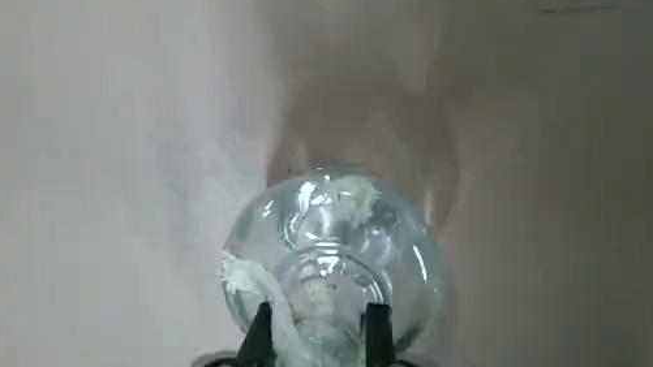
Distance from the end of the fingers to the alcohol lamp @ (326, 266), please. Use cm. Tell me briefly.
Looks like 2.0 cm.
